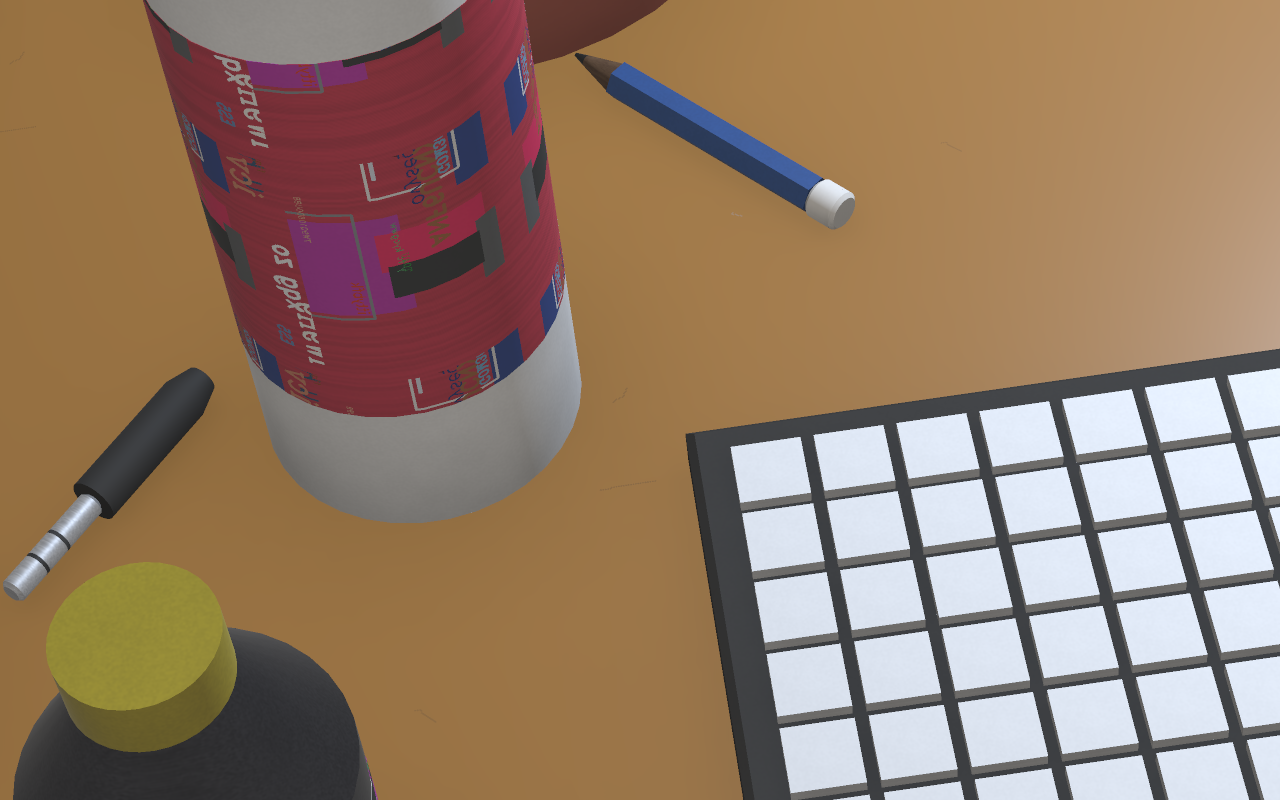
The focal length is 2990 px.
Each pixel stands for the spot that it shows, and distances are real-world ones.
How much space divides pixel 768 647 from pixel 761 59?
19.4 cm

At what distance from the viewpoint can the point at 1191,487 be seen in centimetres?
66.0

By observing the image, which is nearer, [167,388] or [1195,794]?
[1195,794]

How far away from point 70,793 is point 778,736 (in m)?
0.172

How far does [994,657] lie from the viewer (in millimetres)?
636

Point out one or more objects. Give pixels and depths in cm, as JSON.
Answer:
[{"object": "plug", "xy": [118, 473], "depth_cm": 69.5}]

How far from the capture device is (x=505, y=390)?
66.9 centimetres

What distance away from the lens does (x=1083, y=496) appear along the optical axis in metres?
0.664

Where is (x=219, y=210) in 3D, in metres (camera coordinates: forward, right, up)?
(0.628, -0.088, 0.040)

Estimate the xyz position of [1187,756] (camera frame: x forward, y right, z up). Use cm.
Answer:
(61.8, 11.3, -7.4)

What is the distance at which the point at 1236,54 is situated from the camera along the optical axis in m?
0.764

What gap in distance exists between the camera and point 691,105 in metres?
0.755

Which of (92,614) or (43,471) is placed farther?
(43,471)

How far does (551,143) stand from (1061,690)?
0.216 m

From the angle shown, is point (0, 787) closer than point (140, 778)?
No

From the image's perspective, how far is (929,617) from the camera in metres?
0.648

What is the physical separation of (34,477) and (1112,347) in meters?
0.258

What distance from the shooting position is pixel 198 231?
0.755m
